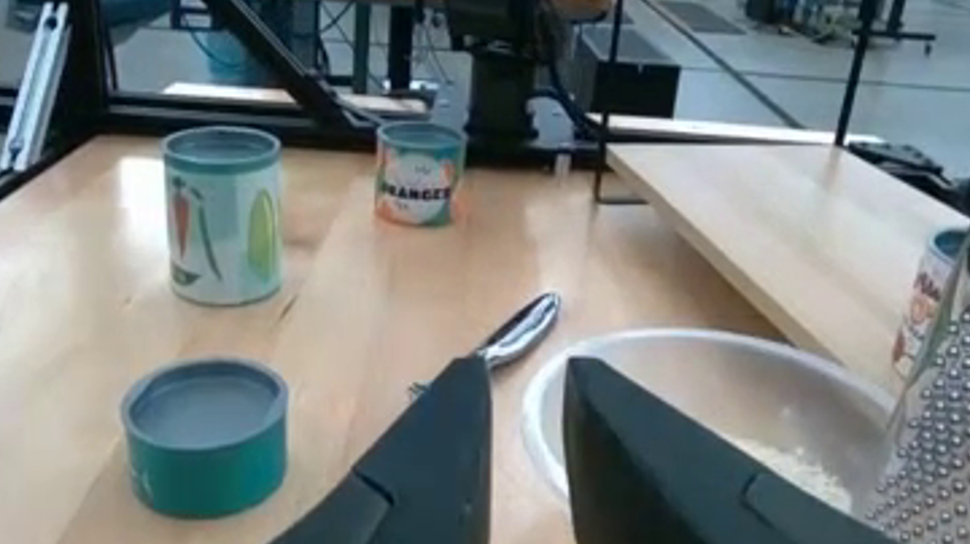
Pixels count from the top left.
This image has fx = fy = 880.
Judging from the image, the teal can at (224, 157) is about 10 centimetres long.
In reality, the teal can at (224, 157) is 6 centimetres wide.
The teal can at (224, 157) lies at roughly 51 centimetres from the camera.
